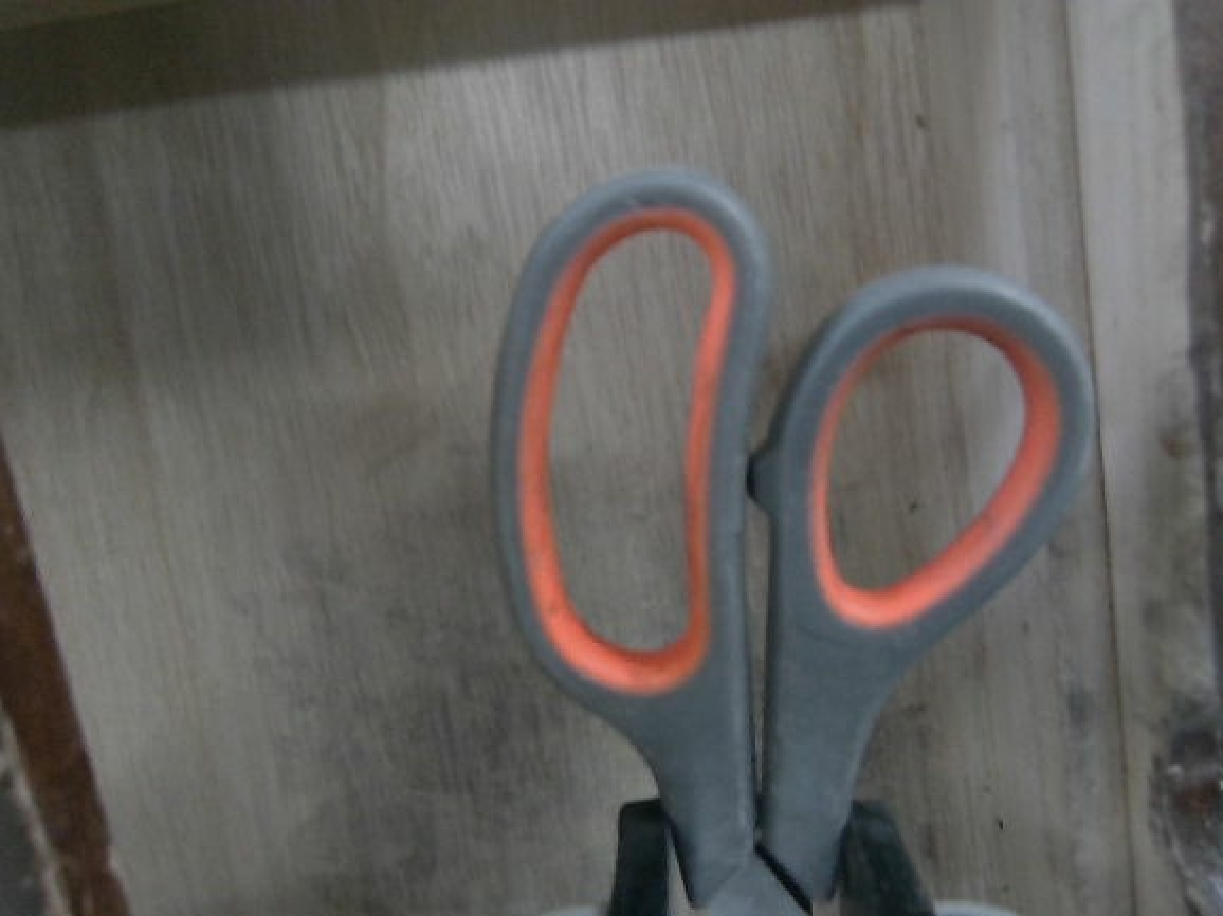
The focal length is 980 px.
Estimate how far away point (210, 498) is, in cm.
18.6
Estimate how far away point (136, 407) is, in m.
0.182
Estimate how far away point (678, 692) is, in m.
0.134
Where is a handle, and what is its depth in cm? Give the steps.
Position in the image: (673, 699)
Edges: (499, 531), (740, 538)
Size in pixels = √((740 − 499)² + (538 − 531)²) = 241 px
True size ≈ 3.3 cm
Distance = focal length × true size ÷ size in pixels = 980 × 3.3 ÷ 241 = 13.4 cm
